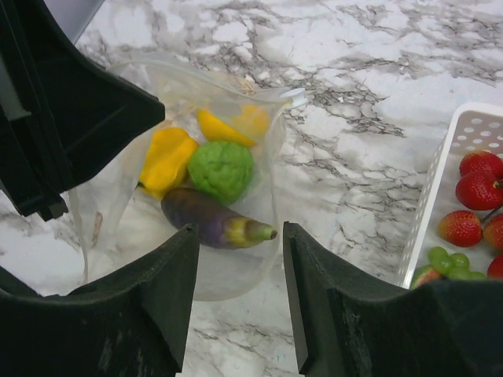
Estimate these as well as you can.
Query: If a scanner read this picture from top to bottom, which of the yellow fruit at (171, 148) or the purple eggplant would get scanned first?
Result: the yellow fruit
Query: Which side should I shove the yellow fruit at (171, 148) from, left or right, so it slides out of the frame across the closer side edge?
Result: right
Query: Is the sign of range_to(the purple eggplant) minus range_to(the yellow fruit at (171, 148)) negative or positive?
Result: negative
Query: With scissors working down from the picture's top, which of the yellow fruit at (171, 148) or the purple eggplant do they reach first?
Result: the yellow fruit
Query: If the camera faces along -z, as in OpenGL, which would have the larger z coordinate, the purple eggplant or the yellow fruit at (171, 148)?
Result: the purple eggplant
